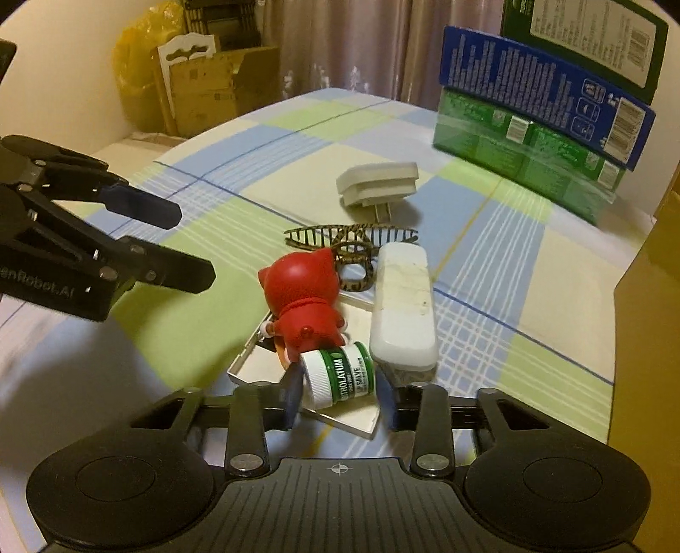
(1) Tell me the distance between the camera and the metal tray @ x=255, y=366.
[a] 35 cm
[b] 18 cm
[c] 10 cm
[d] 68 cm
Solution: b
(2) How much is the distance from the little green jar @ x=340, y=377 to the red toy @ x=304, y=306?
[a] 5 cm
[b] 9 cm
Solution: a
(3) Looking at this photo, what's the depth of the little green jar @ x=340, y=377?
[a] 7 cm
[b] 15 cm
Solution: b
(4) When you look at this picture and think about how far things are from the camera, which would you say is nearer, the point at x=293, y=272 or the point at x=332, y=529?
[a] the point at x=293, y=272
[b] the point at x=332, y=529
Solution: b
(5) I'd like the distance from the camera to the red toy @ x=304, y=306.
[a] 17 cm
[b] 11 cm
Solution: a
(6) Where along the depth axis is the point at x=177, y=200, counting from the camera?
[a] 136 cm
[b] 65 cm
[c] 31 cm
Solution: c
